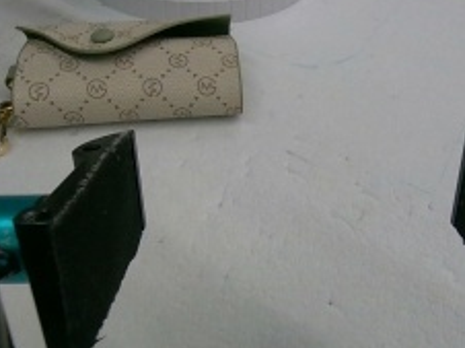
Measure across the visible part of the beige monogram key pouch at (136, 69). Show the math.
Physical size ≈ 10.0 cm
Endpoints: (12, 89), (237, 53)
Size in the image = sqrt((237 - 12)^2 + (89 - 53)^2) = 228 px
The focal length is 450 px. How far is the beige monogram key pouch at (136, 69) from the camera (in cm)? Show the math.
Depth = focal length * physical size / size in the image = 450 * 10.0 / 228 = 19.7 cm
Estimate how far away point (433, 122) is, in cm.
22.4
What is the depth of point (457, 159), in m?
0.21
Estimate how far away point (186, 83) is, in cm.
20.2
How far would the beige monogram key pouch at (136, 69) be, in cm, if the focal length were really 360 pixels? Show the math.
Depth = focal length * physical size / size in the image = 360 * 10.0 / 228 = 15.8 cm
